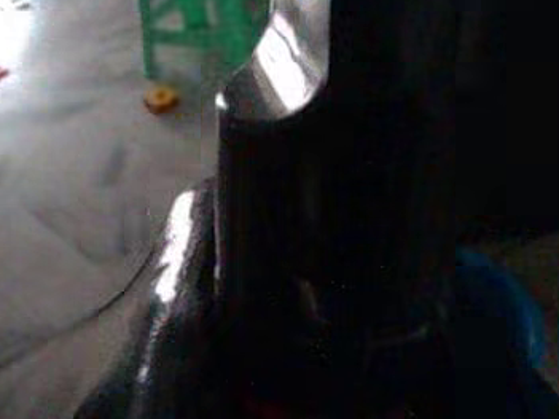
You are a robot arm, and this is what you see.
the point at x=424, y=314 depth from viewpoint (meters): 0.062
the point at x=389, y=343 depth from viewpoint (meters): 0.062
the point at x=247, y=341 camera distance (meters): 0.064
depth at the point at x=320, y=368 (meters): 0.062
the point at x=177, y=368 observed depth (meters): 0.063
